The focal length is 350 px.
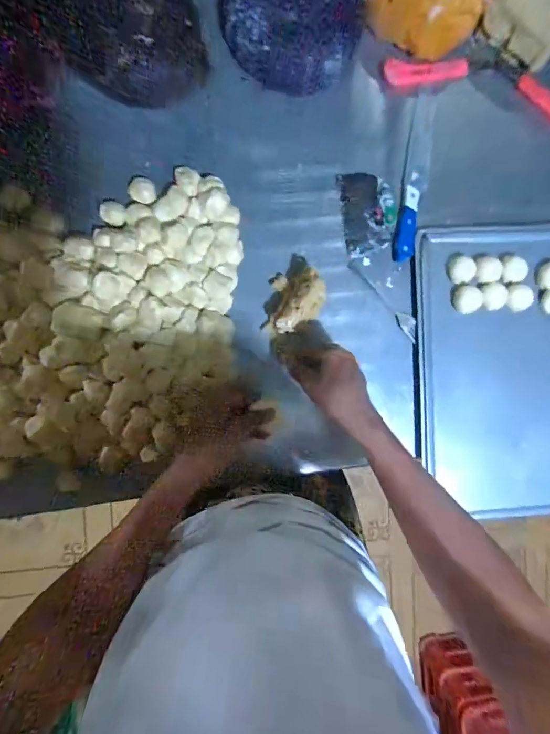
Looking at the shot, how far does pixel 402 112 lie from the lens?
541 millimetres

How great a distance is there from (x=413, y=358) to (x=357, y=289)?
5.58 inches

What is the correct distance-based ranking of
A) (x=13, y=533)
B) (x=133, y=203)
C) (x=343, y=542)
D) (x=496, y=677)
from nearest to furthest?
(x=496, y=677) < (x=343, y=542) < (x=133, y=203) < (x=13, y=533)

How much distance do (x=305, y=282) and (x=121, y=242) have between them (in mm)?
260

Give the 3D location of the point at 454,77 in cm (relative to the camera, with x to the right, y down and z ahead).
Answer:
(27.4, -44.2, 53.6)

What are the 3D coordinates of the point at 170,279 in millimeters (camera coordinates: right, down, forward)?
(-150, -126, 503)

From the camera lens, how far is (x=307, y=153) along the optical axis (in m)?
0.537

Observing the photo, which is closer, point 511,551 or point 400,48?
point 400,48

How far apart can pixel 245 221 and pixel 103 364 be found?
0.298 meters

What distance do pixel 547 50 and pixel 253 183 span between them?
463 mm

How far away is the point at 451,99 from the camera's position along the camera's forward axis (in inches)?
22.88

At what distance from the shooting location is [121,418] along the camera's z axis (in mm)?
491

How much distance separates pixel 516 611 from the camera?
30.2 centimetres

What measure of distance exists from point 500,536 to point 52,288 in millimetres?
1907

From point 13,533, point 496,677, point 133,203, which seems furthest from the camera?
point 13,533

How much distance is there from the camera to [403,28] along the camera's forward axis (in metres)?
0.506

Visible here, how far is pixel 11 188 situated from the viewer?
476mm

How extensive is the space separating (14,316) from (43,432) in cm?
16.1

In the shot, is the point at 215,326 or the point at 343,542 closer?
the point at 343,542

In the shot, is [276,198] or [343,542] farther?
[276,198]

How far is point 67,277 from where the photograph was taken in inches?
18.30

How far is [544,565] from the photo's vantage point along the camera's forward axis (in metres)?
1.483

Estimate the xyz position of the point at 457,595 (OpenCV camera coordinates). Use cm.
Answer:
(17.2, 21.4, 32.9)
